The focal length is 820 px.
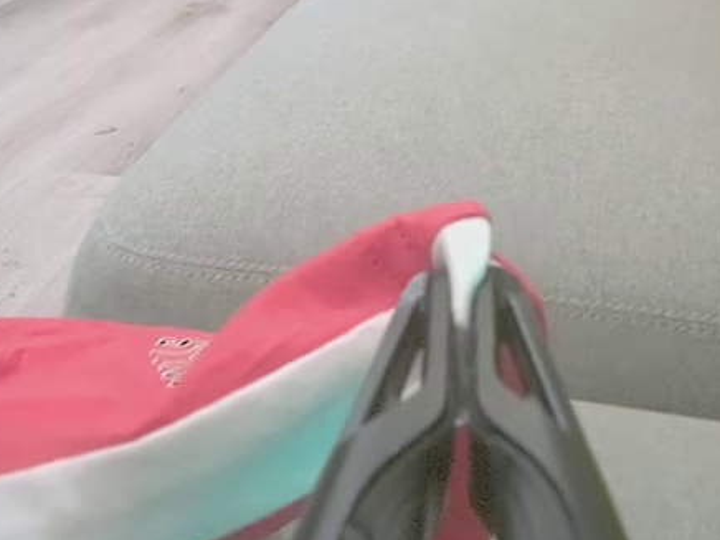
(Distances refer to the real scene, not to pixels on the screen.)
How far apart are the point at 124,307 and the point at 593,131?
0.33 metres

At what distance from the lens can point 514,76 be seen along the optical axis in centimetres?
63.6

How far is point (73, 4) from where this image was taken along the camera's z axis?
2001 millimetres

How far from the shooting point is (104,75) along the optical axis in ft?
5.38

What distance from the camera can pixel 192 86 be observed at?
1.58m

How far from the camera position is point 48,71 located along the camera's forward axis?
1656 millimetres

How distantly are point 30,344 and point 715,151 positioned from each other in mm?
455

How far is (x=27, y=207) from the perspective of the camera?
4.008 feet

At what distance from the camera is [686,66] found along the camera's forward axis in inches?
26.41

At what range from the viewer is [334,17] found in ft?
2.59

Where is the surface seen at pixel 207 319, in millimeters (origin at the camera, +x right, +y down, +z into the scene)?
(-89, 29, 497)

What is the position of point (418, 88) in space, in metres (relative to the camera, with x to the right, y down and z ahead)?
(0.046, -0.141, 0.625)

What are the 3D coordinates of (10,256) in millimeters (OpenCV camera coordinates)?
(-454, -19, 1122)

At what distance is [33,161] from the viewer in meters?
1.34

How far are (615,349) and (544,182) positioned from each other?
0.404 ft
